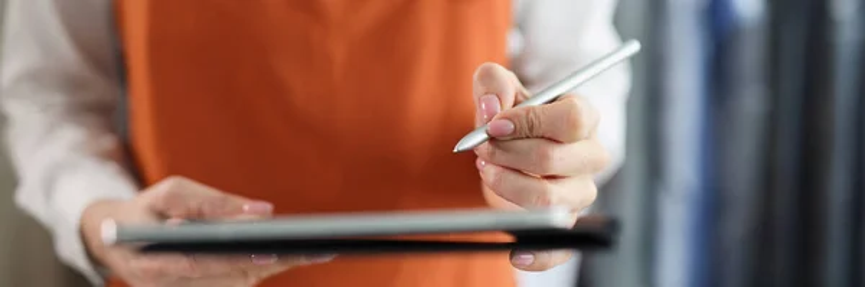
What's the depth of the white stylus pen seen at (558, 90) in this frame?
=> The camera is 0.716 m from the white stylus pen seen at (558, 90).
From this photo, how wide is the white stylus pen seen at (558, 90)?
=> Just about 0.007 m.
